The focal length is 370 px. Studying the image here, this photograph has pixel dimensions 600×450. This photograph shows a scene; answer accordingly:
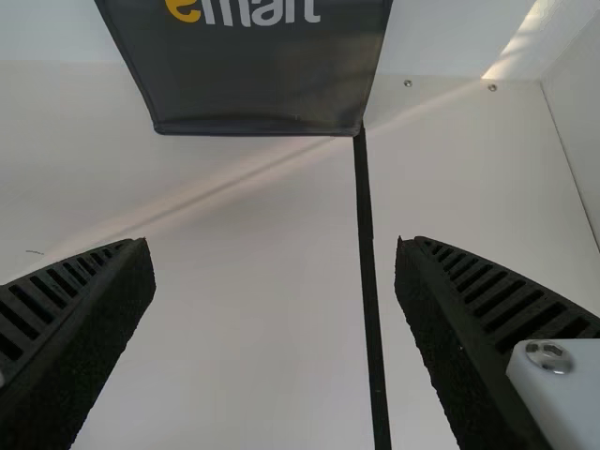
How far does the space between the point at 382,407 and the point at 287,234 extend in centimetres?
22.3

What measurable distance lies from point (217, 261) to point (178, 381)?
0.14 meters

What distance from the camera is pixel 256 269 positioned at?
1.460ft

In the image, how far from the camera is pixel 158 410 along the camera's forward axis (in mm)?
376

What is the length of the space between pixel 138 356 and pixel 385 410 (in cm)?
27.2

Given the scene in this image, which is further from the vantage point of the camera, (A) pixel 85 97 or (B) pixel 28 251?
(A) pixel 85 97

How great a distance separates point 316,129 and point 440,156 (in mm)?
183

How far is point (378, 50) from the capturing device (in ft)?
1.33

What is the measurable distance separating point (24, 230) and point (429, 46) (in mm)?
611

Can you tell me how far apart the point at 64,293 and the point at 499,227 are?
51.3 centimetres

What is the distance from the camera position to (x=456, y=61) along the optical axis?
57.4 centimetres

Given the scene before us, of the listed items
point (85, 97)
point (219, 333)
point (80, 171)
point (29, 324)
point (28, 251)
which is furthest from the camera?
point (85, 97)

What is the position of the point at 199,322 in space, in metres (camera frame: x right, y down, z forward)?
(-0.115, 0.111, 0.416)

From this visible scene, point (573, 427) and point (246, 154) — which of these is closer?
point (573, 427)

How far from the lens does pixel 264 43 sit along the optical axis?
1.266 feet

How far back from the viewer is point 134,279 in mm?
102

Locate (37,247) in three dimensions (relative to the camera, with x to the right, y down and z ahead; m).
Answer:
(-0.320, 0.028, 0.444)

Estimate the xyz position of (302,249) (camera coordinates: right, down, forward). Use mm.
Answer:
(2, 31, 458)

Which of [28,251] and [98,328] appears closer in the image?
[98,328]

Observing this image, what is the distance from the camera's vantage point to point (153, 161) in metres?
0.50

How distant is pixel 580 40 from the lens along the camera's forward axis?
0.52 metres

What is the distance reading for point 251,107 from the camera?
47.8 centimetres

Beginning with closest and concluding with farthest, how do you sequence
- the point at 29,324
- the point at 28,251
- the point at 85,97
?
the point at 29,324 → the point at 28,251 → the point at 85,97
